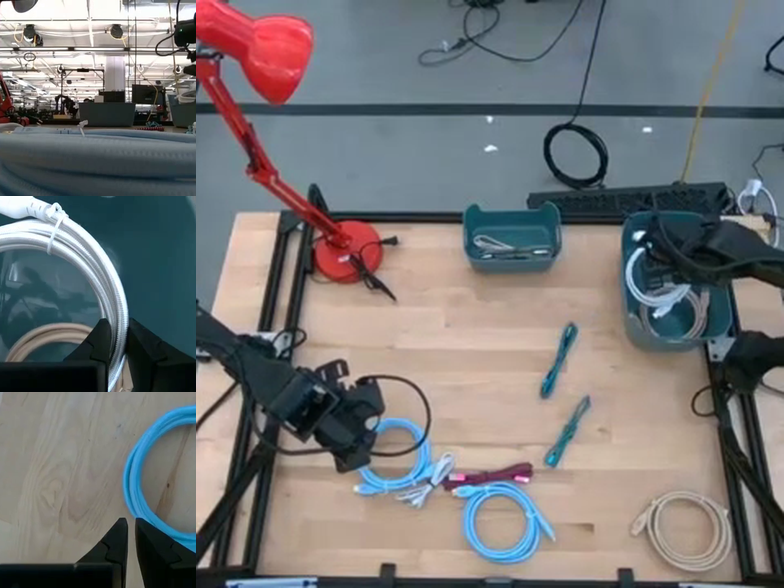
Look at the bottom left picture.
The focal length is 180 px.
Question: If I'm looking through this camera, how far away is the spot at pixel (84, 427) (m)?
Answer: 0.185 metres

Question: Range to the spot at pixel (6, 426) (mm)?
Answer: 200 millimetres

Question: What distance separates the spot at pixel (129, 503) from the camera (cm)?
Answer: 17.4 centimetres

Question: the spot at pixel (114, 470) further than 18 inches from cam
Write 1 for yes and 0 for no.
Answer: 0

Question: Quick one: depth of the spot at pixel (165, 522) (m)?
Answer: 0.180 metres

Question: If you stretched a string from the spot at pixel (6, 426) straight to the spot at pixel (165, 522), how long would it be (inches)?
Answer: 7.6 inches

